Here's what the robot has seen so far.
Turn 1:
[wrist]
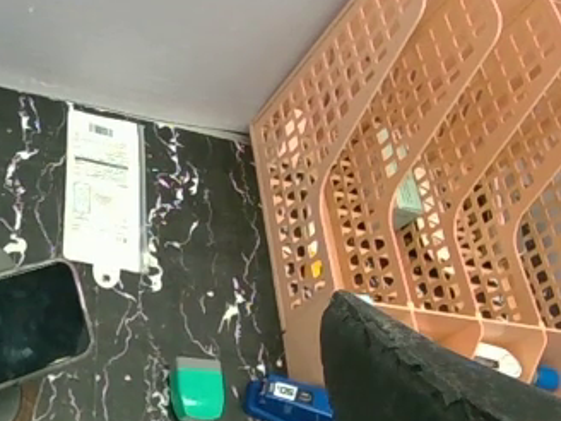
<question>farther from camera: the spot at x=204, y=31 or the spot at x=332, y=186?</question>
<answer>The spot at x=332, y=186.</answer>
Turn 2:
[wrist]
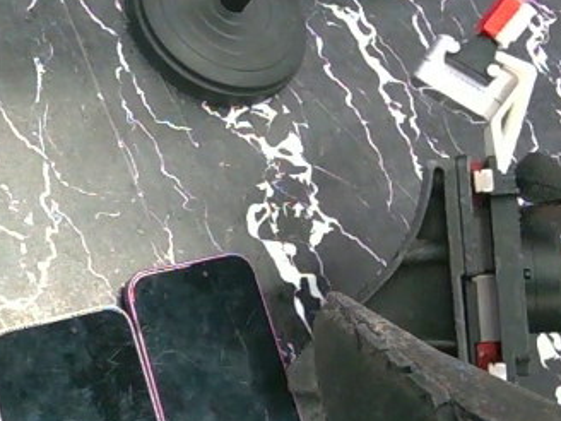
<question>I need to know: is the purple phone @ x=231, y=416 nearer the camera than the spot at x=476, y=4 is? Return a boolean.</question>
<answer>True</answer>
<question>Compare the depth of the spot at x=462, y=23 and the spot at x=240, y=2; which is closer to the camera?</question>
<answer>The spot at x=240, y=2.</answer>
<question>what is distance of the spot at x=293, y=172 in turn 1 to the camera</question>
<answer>0.77 metres.</answer>
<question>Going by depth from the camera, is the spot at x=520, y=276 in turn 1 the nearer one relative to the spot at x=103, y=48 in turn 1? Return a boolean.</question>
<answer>False</answer>
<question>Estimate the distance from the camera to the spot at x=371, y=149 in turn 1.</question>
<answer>0.80 metres.</answer>
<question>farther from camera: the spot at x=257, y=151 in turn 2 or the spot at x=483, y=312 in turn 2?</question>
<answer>The spot at x=257, y=151 in turn 2.</answer>
